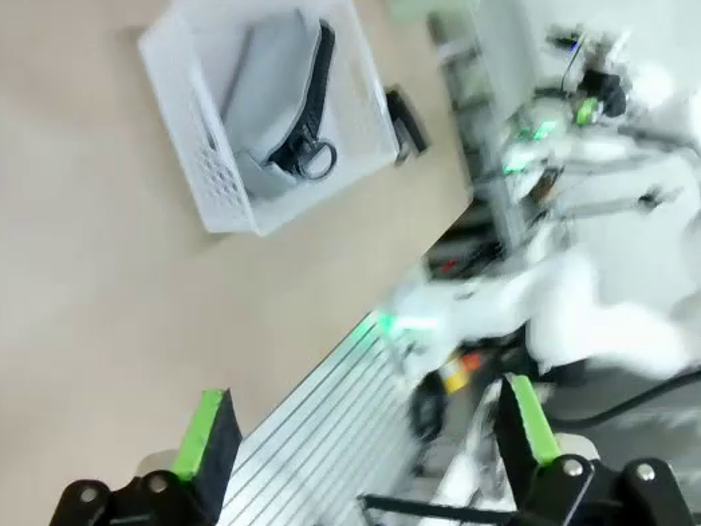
camera range to the point at (665, 19) (centimeters):
217.3
depth to the point at (413, 401) (centimeters):
105.5
depth reading for the point at (547, 184) (centimeters):
211.7
d(the point at (176, 34), the point at (547, 184)) (centimeters):
207.0
the point at (176, 34) distance to camera (centimeters):
34.6
range to the point at (236, 161) (centimeters):
46.9
